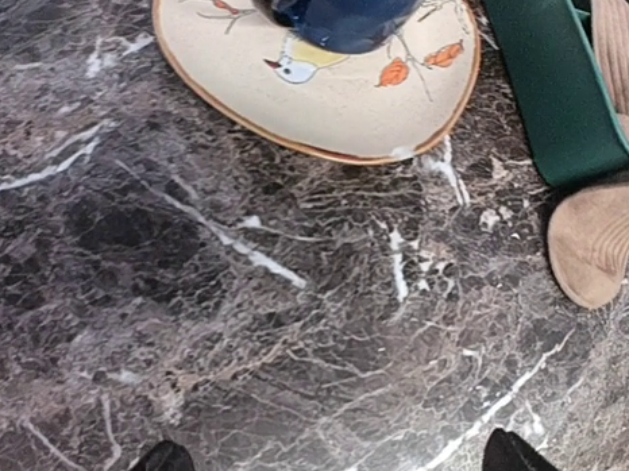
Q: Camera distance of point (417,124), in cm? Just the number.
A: 25
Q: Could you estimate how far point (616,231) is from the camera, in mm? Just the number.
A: 257
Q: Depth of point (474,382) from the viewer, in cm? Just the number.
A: 25
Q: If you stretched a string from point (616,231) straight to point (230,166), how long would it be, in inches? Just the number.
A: 10
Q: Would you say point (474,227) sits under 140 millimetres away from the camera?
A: Nope.
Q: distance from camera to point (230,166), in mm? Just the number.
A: 237
